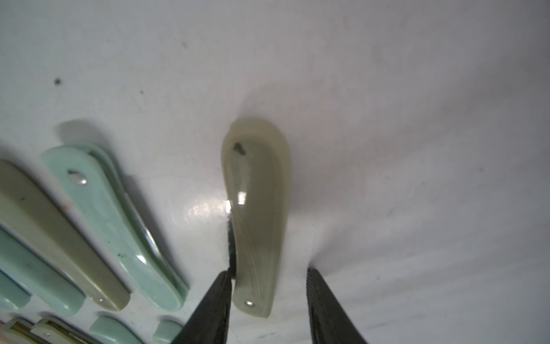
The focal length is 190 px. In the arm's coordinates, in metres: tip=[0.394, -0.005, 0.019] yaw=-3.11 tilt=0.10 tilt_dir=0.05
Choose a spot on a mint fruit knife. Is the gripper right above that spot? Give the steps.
Mint fruit knife: at (81, 165)
Where the gripper would land: (268, 282)
Offset right in the image ≈ -0.069 m
Offset up in the image ≈ 0.057 m
Image right, in the arm's axes = (cos(yaw), sin(yaw)) = (cos(-3.11), sin(-3.11)) = (-1.000, -0.032)
Image up, in the arm's axes = (-sin(yaw), cos(yaw)) = (0.032, -1.000)
Move = offset right × image right + offset up × image up = -0.069 × (-1.000, -0.032) + 0.057 × (0.032, -1.000) = (0.071, -0.055) m
Goal = tip + move = (0.394, -0.005) + (0.071, -0.055) = (0.465, -0.060) m
Distance to move = √(0.071² + (-0.055)²) = 0.090 m
Lined up (within 0.02 m)? 0.090 ≥ 0.02, so no
